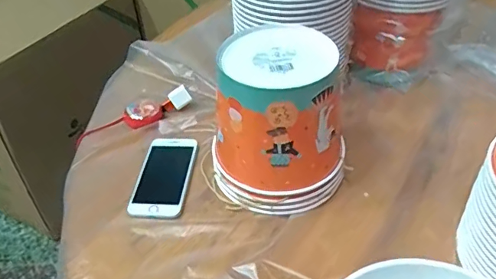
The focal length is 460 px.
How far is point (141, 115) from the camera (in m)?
0.66
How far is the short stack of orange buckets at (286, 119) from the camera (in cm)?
53.6
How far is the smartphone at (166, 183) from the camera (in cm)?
59.3
